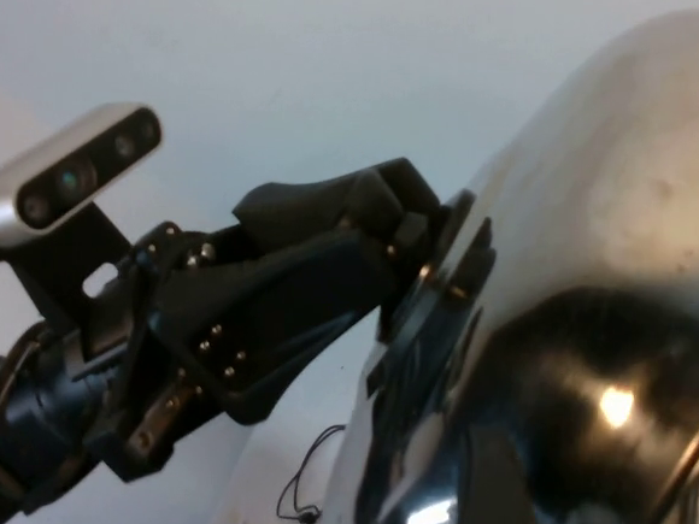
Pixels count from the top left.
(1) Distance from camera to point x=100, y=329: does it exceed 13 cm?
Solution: Yes.
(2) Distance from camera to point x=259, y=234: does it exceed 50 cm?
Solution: No.
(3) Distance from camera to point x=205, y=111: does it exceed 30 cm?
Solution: Yes.
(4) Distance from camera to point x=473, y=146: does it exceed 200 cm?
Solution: No.
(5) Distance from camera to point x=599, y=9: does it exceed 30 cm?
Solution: Yes.
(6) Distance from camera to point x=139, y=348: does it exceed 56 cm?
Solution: No.
